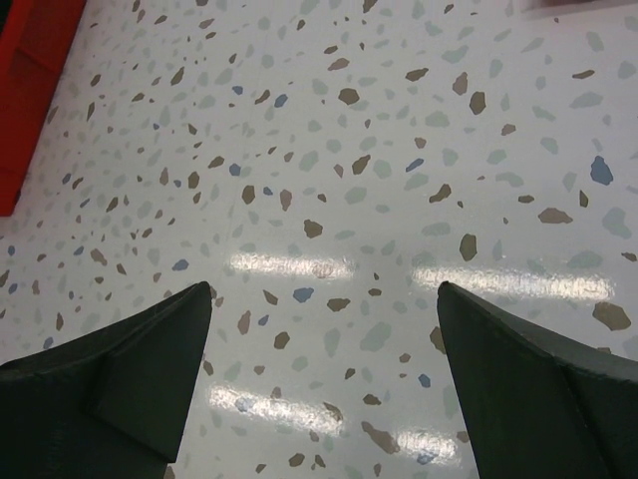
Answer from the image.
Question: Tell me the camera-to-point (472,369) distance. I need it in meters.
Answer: ~0.115 m

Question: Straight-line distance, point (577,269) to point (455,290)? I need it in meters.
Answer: ~0.179 m

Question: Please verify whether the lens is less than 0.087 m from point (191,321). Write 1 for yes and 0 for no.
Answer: 0

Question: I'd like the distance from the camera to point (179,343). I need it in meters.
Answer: ~0.118 m

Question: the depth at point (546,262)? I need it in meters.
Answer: ~0.268 m

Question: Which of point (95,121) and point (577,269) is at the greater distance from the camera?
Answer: point (95,121)

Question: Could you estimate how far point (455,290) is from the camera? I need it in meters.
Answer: ~0.133 m

